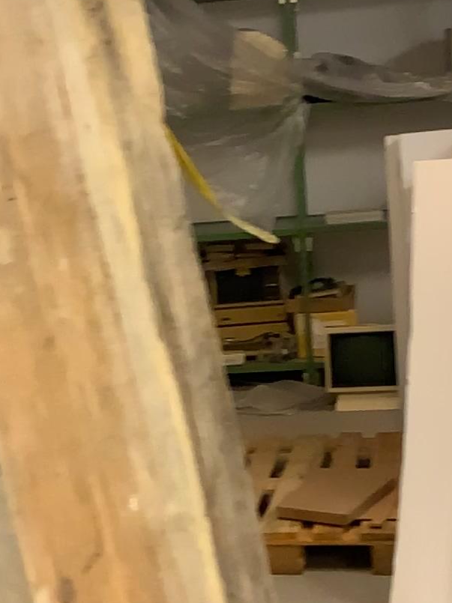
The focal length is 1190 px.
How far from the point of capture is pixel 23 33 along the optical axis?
3.69 ft

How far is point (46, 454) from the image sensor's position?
106cm

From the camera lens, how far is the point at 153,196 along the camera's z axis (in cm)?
135

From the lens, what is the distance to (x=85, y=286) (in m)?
1.15

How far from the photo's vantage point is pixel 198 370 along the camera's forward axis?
4.69 feet

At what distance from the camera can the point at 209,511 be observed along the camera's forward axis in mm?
1343
